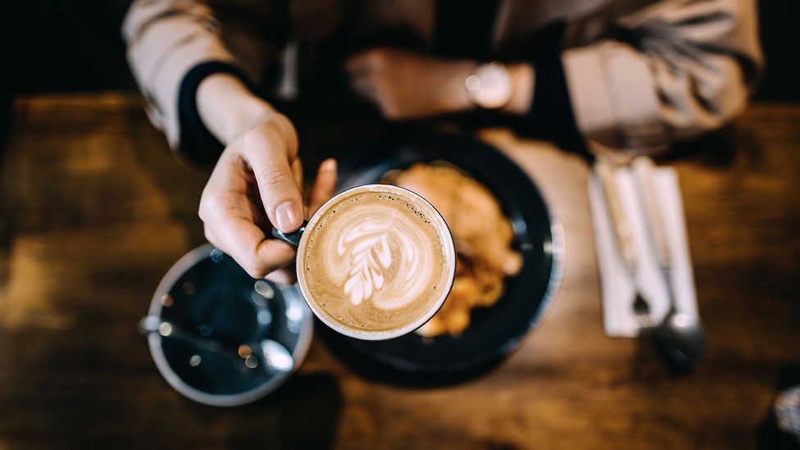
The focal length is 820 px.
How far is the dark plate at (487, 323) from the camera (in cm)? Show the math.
Edges: (441, 131), (441, 383)
Real span ≈ 22.1 cm
Apparent span = 383 - 131 = 252 px
Depth = focal length × real span / apparent span = 820 × 22.1 / 252 = 71.9 cm
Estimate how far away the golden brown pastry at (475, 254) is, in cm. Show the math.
Edges: (418, 163), (460, 334)
Real span ≈ 15.9 cm
Apparent span = √((460 - 418)² + (334 - 163)²) = 176 px
Depth = focal length × real span / apparent span = 820 × 15.9 / 176 = 74.1 cm
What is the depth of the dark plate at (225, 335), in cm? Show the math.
Edges: (154, 293), (302, 363)
Real span ≈ 14.4 cm
Apparent span = √((302 - 154)² + (363 - 293)²) = 164 px
Depth = focal length × real span / apparent span = 820 × 14.4 / 164 = 72.0 cm
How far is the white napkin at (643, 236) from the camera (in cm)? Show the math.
Edges: (637, 159), (656, 327)
Real span ≈ 15.2 cm
Apparent span = √((656 - 637)² + (327 - 159)²) = 169 px
Depth = focal length × real span / apparent span = 820 × 15.2 / 169 = 73.8 cm
